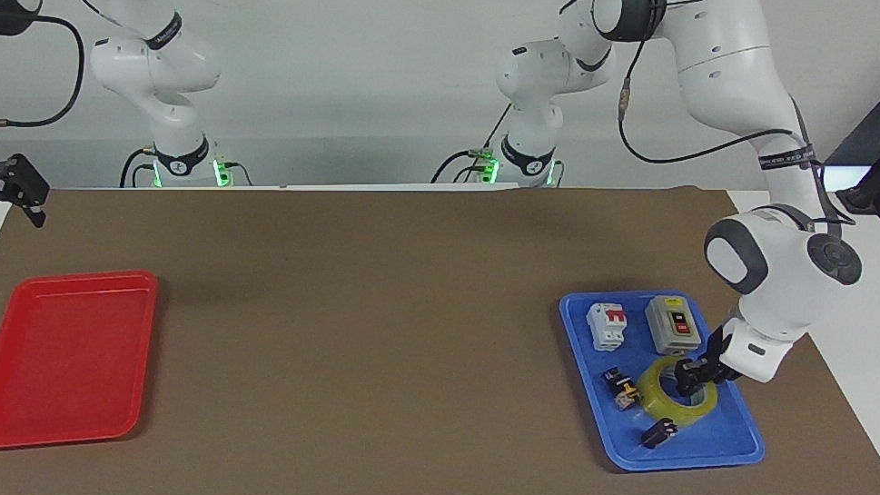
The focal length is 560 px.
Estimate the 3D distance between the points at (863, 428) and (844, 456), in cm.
7.7
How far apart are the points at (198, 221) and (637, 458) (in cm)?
93.9
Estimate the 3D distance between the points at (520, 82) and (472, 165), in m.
0.35
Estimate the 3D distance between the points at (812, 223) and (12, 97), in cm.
199.8
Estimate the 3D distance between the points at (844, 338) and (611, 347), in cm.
46.7
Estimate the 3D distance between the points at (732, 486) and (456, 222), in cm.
67.7
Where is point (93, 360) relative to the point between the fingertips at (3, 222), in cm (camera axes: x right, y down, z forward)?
-1.7, 20.6, 27.4
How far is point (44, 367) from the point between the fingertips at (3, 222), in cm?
35.7
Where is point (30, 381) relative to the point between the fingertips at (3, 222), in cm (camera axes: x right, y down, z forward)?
-11.1, 24.0, 24.7
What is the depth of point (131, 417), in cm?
89.9
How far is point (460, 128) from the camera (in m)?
1.89
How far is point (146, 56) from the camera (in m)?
1.07
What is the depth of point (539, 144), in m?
1.26
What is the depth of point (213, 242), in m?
1.15
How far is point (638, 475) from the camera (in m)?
0.88
